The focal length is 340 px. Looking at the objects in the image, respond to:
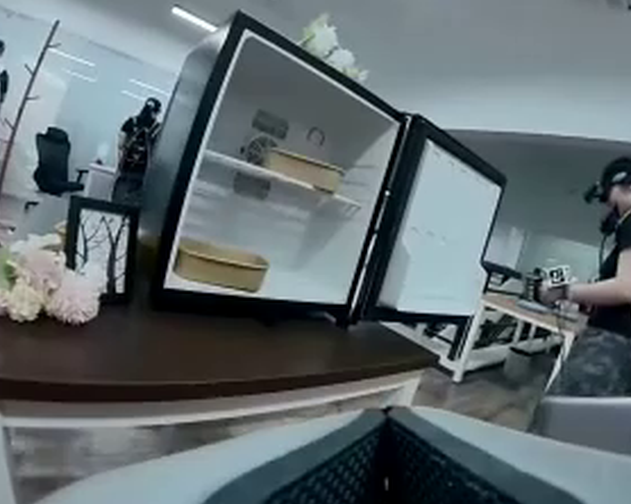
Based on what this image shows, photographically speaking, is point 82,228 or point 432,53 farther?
point 432,53

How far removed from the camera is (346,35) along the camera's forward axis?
404.0 cm

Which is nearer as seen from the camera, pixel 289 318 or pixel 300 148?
pixel 289 318

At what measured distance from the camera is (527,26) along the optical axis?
2.486m

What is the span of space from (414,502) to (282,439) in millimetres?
44

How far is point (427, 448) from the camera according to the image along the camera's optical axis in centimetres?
8.2

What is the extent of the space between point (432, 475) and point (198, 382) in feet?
1.225

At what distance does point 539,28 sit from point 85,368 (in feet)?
12.463

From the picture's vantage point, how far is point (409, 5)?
3288 millimetres

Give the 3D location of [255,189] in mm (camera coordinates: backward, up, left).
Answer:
(-808, 145, 143)

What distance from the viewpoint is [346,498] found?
0.084 m

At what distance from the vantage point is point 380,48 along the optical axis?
12.651 feet

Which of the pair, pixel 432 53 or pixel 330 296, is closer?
pixel 330 296

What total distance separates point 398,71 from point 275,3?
6.978 feet

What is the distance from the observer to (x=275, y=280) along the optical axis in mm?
776

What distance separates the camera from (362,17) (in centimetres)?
377.7

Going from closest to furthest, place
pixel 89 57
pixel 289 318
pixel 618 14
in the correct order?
1. pixel 289 318
2. pixel 618 14
3. pixel 89 57

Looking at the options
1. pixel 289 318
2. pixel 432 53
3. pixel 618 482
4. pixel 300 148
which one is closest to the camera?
pixel 618 482

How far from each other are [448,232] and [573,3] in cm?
328.5

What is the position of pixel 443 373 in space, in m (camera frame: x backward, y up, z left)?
(-2.706, -1.061, -1.066)

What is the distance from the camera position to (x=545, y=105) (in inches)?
92.75

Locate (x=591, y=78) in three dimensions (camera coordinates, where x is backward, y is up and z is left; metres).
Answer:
(-2.055, 1.470, -2.221)

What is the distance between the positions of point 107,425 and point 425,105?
374.0cm
